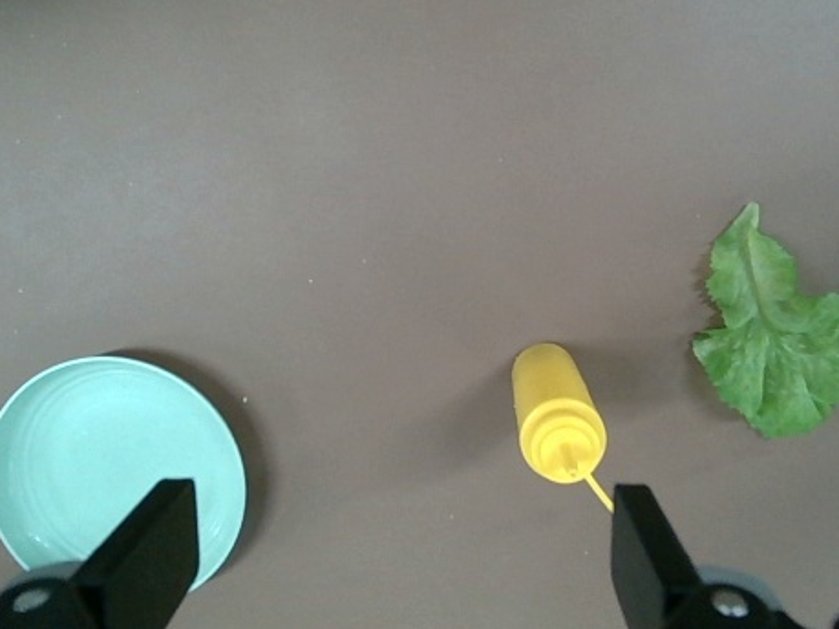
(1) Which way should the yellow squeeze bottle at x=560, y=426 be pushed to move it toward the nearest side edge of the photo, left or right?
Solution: right
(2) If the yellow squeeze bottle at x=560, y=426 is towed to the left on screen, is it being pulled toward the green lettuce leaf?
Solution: no
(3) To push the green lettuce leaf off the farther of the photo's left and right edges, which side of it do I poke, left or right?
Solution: right
